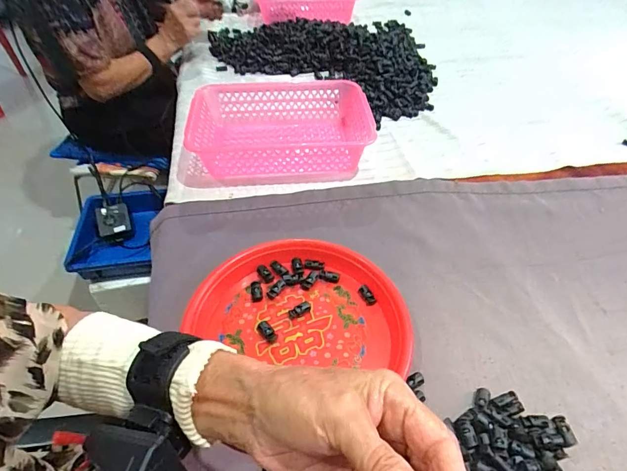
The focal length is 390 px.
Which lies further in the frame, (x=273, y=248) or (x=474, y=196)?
(x=474, y=196)

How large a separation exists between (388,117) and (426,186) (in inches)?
8.90

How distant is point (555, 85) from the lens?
2.929ft

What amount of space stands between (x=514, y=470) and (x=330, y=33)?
38.48 inches

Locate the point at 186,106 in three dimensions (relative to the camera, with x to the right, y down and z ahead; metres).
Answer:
(-0.280, -0.282, 0.854)

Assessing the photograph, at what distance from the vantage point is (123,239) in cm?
96.5

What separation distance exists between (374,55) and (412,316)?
2.233 feet

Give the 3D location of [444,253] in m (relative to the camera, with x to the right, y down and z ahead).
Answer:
(0.190, 0.025, 0.563)

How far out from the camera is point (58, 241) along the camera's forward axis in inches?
54.55

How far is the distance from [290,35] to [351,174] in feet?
1.75

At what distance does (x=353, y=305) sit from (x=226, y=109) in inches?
19.38

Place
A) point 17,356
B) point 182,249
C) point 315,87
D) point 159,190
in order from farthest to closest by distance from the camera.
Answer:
point 159,190 > point 315,87 > point 182,249 > point 17,356

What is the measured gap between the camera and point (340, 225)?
0.60 m

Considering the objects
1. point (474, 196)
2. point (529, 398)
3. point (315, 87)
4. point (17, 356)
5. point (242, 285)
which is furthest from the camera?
point (315, 87)

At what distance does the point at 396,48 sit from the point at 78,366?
958mm

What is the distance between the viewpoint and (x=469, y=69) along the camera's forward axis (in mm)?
982

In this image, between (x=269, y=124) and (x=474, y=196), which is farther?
(x=269, y=124)

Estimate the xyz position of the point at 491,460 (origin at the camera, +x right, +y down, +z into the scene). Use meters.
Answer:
(0.157, 0.198, 0.344)

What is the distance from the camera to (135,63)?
0.92 metres

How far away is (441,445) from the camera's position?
0.595 feet

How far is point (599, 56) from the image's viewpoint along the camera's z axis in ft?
3.24

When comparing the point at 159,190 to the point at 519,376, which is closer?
the point at 519,376

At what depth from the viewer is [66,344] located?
28.4 cm
